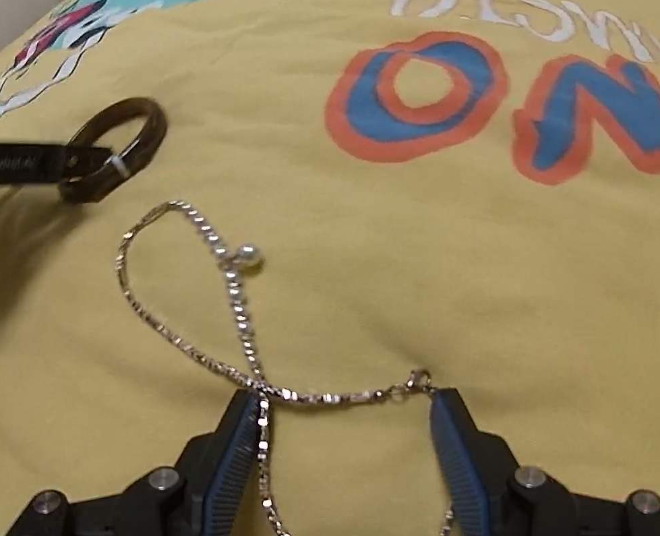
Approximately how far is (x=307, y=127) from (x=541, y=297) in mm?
120

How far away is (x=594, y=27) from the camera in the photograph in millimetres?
222

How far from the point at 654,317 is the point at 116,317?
18.9 cm

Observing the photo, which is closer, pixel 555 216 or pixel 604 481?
pixel 604 481

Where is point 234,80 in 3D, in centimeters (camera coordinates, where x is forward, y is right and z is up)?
(21.2, -5.4, 10.6)

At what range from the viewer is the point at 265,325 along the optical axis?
0.127 m

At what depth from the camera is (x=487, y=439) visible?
8.6 cm

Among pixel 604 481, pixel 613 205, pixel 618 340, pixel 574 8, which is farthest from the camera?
pixel 574 8

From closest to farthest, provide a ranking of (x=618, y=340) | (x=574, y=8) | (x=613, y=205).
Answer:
(x=618, y=340), (x=613, y=205), (x=574, y=8)

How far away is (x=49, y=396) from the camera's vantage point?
0.124m

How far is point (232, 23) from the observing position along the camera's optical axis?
0.272 meters

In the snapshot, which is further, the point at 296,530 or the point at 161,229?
the point at 161,229

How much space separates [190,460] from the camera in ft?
0.270

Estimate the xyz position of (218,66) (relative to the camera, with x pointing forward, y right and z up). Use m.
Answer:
(0.227, -0.069, 0.124)

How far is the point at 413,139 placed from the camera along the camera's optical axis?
0.164 m

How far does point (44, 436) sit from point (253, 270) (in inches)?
3.97

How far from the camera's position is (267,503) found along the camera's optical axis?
9.8 cm

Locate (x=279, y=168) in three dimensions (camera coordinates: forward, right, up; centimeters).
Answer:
(16.4, -2.1, 4.0)

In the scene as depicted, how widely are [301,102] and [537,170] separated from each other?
0.113 metres

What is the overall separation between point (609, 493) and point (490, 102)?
0.546 feet

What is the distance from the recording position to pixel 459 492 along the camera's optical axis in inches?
3.16

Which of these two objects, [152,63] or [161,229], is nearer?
[161,229]

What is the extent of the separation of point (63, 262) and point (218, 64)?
15.0 cm
